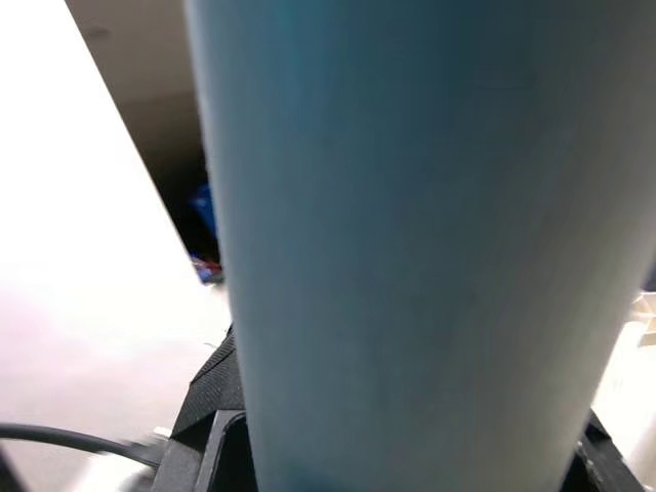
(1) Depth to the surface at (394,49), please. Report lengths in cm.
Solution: 4.5 centimeters
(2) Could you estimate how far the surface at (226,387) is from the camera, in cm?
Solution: 7.2 centimeters
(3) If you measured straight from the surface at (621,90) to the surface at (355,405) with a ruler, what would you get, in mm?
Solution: 51 millimeters
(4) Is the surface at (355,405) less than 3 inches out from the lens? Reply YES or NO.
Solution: YES
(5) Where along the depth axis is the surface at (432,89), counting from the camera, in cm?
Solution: 4.5 centimeters
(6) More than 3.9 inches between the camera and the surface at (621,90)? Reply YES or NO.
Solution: NO
